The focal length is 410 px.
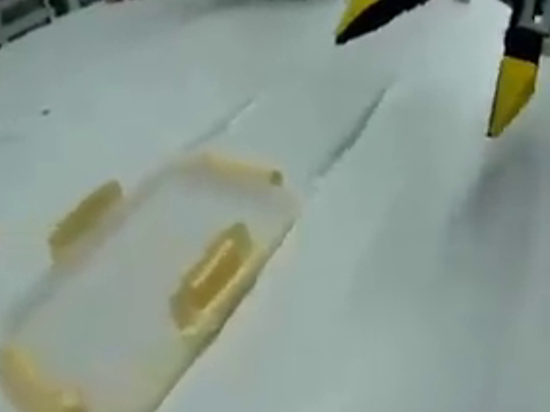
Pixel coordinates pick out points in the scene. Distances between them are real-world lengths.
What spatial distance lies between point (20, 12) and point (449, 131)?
2953 mm

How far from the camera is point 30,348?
0.183m

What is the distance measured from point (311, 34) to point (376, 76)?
0.171m

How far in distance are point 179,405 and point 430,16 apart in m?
0.704

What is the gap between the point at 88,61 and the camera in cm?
54.4

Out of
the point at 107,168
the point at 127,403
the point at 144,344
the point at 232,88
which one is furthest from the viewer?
the point at 232,88

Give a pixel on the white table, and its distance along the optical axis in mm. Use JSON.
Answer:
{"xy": [418, 313], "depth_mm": 195}

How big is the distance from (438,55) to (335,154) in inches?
11.12

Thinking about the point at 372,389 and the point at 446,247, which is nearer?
the point at 372,389

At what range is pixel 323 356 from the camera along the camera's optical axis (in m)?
0.180

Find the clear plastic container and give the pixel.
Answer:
(138, 302)

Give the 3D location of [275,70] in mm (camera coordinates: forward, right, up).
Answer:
(436, 2, 148)

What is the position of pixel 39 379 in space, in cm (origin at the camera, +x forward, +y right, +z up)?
(15.6, -10.8, -7.9)

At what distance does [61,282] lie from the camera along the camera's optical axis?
21.8cm

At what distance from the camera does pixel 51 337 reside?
0.620 ft

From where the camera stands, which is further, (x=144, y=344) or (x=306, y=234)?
(x=306, y=234)

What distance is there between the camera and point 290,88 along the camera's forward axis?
0.397 m

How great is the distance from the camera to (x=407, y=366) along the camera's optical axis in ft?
0.569

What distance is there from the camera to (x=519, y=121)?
0.346 m
